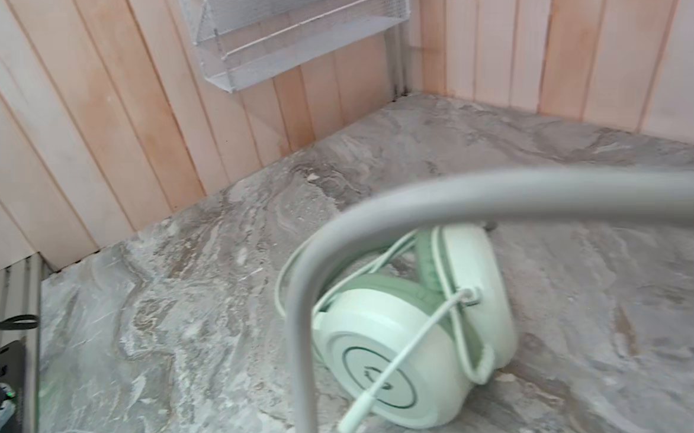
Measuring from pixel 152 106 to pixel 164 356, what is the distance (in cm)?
41.1

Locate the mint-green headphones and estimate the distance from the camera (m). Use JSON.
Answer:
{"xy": [398, 353], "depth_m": 0.220}

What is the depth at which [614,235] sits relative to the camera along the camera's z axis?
393mm

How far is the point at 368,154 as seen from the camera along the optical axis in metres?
0.628

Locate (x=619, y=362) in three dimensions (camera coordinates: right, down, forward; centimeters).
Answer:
(18.6, 9.6, 29.0)

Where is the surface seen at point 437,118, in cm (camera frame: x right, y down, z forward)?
(14.2, -14.8, 68.4)

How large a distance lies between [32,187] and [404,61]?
0.692 metres

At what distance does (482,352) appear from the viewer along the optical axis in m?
0.243

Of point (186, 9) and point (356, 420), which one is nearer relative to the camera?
point (356, 420)

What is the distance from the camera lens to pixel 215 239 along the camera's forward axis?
0.514 m

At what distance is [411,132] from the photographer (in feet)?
2.163

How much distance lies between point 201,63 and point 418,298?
0.530m

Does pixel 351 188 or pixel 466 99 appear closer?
pixel 351 188

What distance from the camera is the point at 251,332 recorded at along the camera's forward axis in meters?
0.370

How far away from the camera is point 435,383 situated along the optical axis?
22.1 centimetres

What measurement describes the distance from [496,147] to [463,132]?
0.223 ft

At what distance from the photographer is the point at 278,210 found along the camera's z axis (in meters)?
0.544

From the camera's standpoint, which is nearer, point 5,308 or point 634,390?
point 634,390
